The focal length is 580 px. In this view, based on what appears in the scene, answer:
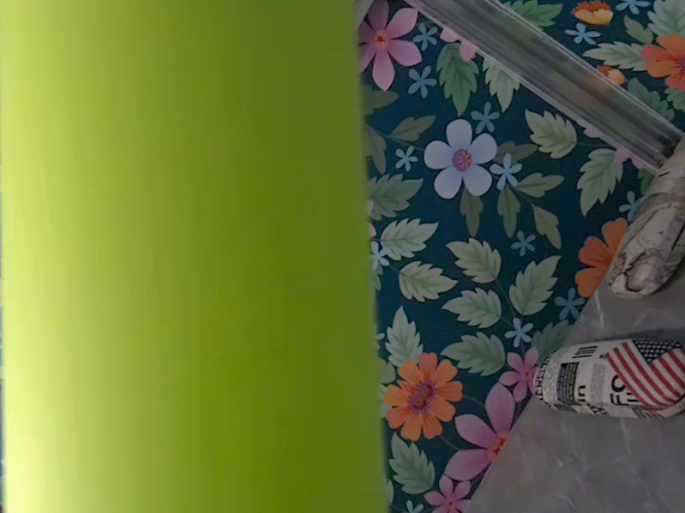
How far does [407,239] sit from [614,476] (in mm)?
317

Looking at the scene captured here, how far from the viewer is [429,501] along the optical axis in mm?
776

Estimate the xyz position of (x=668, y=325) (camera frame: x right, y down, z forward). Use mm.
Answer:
(287, 64, 641)

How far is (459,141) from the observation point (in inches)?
30.98

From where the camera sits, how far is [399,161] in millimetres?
766

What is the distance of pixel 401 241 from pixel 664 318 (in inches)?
10.40

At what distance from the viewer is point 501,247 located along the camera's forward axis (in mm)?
803

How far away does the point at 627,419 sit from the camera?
608mm

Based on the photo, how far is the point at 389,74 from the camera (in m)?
0.761

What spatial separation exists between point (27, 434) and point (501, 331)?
2.567 ft

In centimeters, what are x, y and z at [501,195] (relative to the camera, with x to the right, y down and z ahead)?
(18.0, -6.6, 80.2)

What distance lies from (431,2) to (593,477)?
502 millimetres

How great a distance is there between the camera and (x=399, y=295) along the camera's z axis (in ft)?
2.516

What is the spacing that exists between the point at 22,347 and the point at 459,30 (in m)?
0.769

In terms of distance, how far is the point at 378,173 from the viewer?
2.489 feet

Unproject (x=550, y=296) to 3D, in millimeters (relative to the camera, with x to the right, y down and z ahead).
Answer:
(243, 52, 822)

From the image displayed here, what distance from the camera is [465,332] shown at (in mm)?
790
